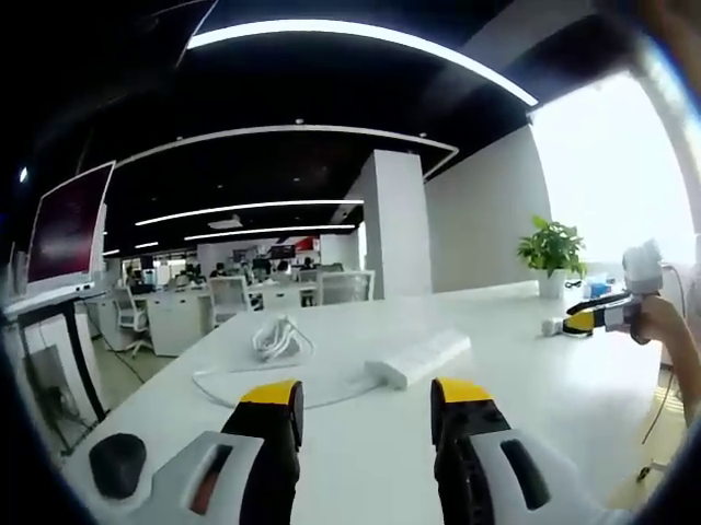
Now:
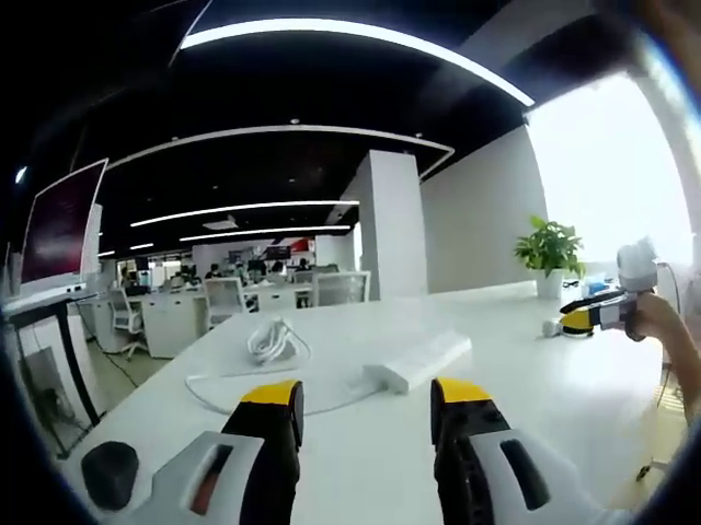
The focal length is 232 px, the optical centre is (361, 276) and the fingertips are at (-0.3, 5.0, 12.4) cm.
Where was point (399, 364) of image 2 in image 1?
[398, 361]
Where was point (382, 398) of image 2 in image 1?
[382, 393]
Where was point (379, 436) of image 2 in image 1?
[377, 430]
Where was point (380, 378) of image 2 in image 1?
[380, 375]
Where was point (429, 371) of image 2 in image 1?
[428, 368]
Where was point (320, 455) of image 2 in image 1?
[320, 453]
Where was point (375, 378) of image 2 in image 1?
[375, 374]
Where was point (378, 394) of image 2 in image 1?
[378, 389]
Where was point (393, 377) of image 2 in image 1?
[394, 374]
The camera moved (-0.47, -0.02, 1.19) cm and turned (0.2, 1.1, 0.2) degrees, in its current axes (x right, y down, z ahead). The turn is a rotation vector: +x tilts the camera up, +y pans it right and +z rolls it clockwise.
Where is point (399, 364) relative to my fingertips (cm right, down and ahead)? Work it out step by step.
Same point in image 1: (398, 361)
Lens distortion: small
With the camera's turn undone = (398, 361) rotated by (-0.2, -1.1, -0.2) degrees = (394, 362)
Parallax in x = 394 - 399 = -5 px, too small to triangulate
Depth by eye: about 32.1 cm
Right of the camera: about 5.6 cm
Down from the camera: about 13.0 cm
From the fingertips = (right, down, depth) - fingertips = (5.6, 13.0, 32.1) - (-0.3, 5.0, 12.4) = (5.9, 8.0, 19.7) cm
If I closed now, would that point be between the fingertips? no
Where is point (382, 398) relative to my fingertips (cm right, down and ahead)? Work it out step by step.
Same point in image 1: (382, 393)
Lens distortion: small
With the camera's turn undone = (382, 393) rotated by (-0.2, -1.1, -0.2) degrees = (378, 394)
Parallax in x = 378 - 382 = -4 px, too small to triangulate
Depth by eye: about 28.0 cm
Right of the camera: about 2.9 cm
Down from the camera: about 16.3 cm
From the fingertips = (right, down, depth) - fingertips = (2.9, 16.3, 28.0) - (-0.3, 5.0, 12.4) = (3.2, 11.3, 15.6) cm
If I closed now, would that point be between the fingertips? no
